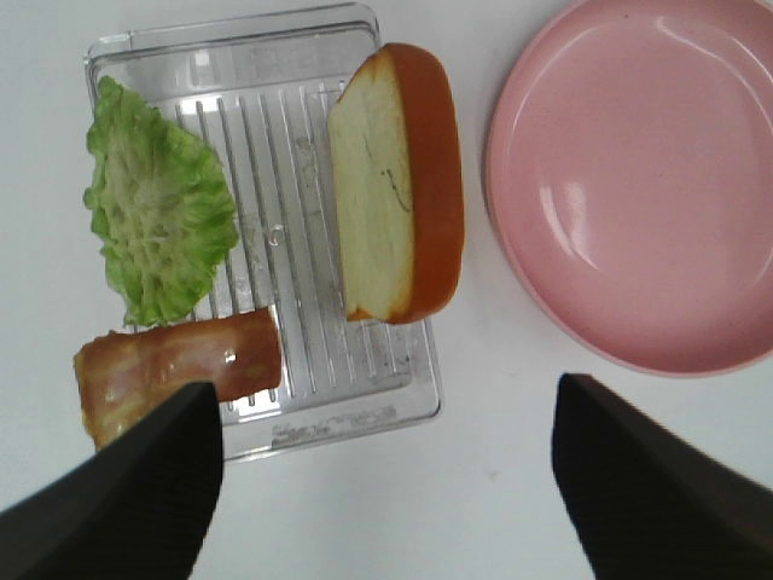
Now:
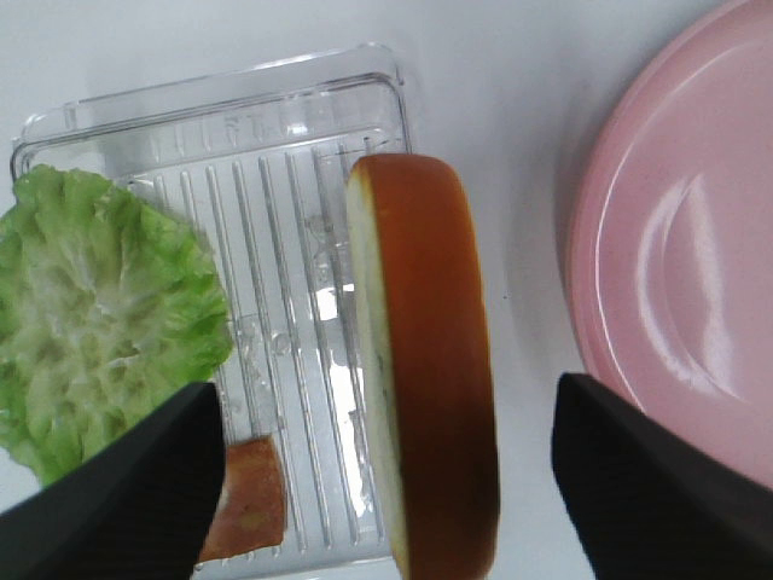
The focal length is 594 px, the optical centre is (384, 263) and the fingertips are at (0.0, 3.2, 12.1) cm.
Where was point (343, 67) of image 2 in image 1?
[335, 17]
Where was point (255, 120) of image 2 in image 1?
[258, 59]
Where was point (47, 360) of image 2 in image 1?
[116, 219]
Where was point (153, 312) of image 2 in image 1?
[177, 207]
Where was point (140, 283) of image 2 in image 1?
[166, 184]
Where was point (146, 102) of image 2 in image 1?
[181, 33]
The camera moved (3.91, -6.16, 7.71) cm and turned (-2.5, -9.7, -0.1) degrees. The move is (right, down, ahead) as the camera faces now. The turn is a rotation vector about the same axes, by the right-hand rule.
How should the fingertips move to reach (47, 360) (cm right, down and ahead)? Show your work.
Match in image 1: (116, 219)
Lens distortion: small
Without the rotation = (116, 219) rotated by (2.5, 9.7, 0.1) degrees = (229, 196)
Shift in x = 229 − 47 = 182 px
Pixels from centre = 229 − 384 = -155 px
Depth = (focal length × move right − pixels from centre × move ahead) / shift = (594 × 3.91 − (-155) × 7.71) / 182 = (2322.54 − (-1195.05)) / 182 = 3517.59 / 182 = 19.3 cm
Right of the camera ≈ -10.8 cm
Down from the camera ≈ 3.1 cm
From the fingertips = (right, down, depth) − fingertips = (-10.8, 3.1, 19.3) − (0.0, 3.2, 12.1) = (-10.8, -0.1, 7.2) cm
Would closing now pinch that exact spot? no
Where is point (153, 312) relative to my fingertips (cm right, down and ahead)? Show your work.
Match in image 1: (177, 207)
Lens distortion: small
Without the rotation = (177, 207) rotated by (2.5, 9.7, 0.1) degrees = (284, 183)
Shift in x = 284 − 153 = 131 px
Pixels from centre = 284 − 384 = -100 px
Depth = (focal length × move right − pixels from centre × move ahead) / shift = (594 × 3.91 − (-100) × 7.71) / 131 = (2322.54 − (-771)) / 131 = 3093.54 / 131 = 23.6 cm
Right of the camera = (x − centre x) × depth / focal length = (153 − 384) × 23.6 / 594 = -9.2 cm
Down from the camera = (y − centre y) × depth / focal length = (312 − 263) × 23.6 / 594 = 1.9 cm
From the fingertips = (right, down, depth) − fingertips = (-9.2, 1.9, 23.6) − (0.0, 3.2, 12.1) = (-9.2, -1.3, 11.5) cm
Would closing now pinch that exact spot? no
